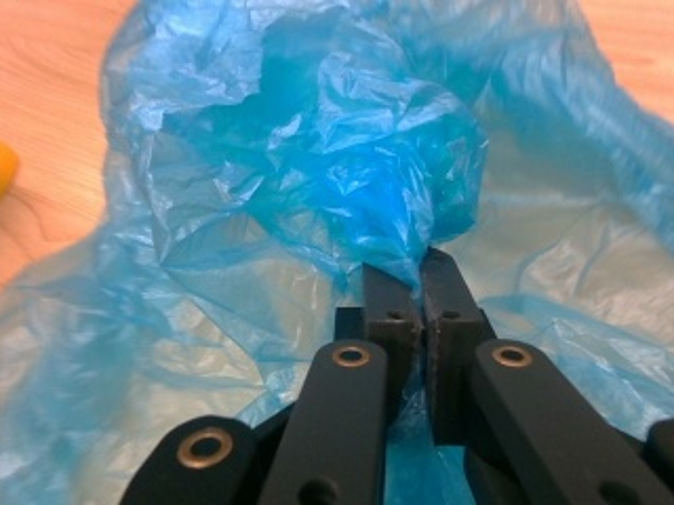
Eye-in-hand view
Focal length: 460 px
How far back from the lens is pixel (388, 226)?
I'd estimate 10.4 centimetres.
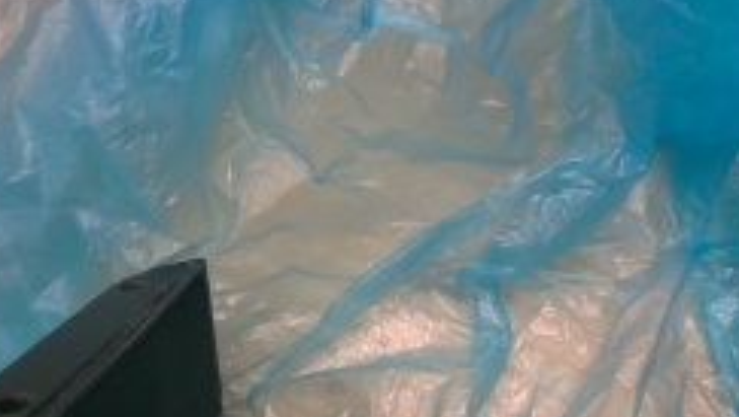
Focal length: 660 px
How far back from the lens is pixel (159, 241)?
I'd estimate 11.5 centimetres.
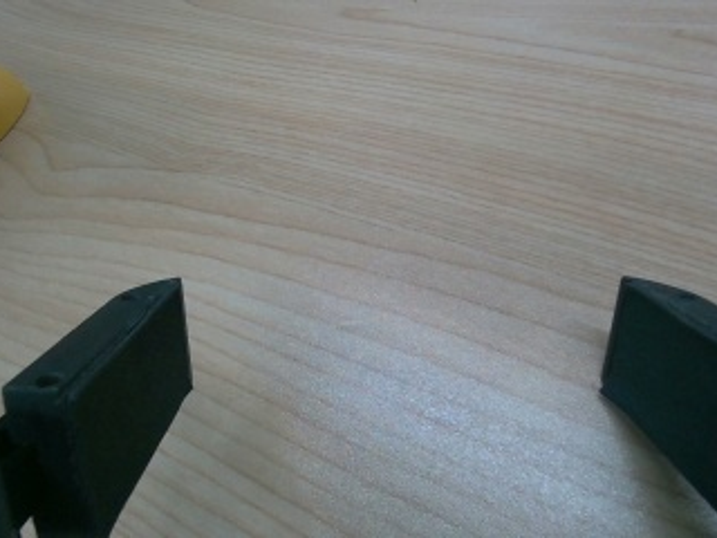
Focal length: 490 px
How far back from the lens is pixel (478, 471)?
I'd estimate 9.8 centimetres.
